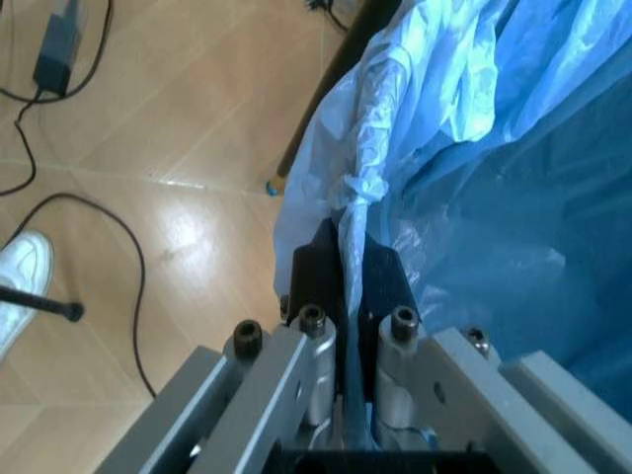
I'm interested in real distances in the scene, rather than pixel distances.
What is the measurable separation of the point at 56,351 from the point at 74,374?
5.5 centimetres

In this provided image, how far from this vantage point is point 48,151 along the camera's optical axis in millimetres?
726

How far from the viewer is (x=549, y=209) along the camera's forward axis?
21.3 centimetres

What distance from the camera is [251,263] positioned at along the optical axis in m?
0.834

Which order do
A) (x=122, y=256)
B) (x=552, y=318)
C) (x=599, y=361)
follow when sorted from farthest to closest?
(x=122, y=256)
(x=552, y=318)
(x=599, y=361)

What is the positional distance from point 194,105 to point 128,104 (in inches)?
5.97

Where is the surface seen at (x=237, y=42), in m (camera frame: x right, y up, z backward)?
(-0.208, 0.397, -0.865)

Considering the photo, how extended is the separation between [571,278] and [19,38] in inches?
41.56

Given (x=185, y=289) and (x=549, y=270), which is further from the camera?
(x=185, y=289)

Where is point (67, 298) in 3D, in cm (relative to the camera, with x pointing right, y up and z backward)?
(-55.5, -10.3, -71.4)

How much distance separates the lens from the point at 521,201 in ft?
0.721

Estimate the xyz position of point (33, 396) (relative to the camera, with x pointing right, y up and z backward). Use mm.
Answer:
(-611, -259, -689)

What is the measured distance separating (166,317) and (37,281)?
0.860 ft

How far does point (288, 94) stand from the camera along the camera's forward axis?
0.895 metres

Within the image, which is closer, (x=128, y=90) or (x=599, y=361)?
(x=599, y=361)

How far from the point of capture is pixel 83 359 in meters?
0.717

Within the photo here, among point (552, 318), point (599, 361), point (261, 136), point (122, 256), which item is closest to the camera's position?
point (599, 361)

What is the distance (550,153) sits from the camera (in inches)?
8.06

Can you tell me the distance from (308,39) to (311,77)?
0.280 feet

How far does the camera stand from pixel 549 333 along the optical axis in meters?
0.212

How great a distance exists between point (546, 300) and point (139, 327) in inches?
31.05

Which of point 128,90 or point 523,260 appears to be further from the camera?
point 128,90

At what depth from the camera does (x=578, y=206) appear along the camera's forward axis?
0.203 metres
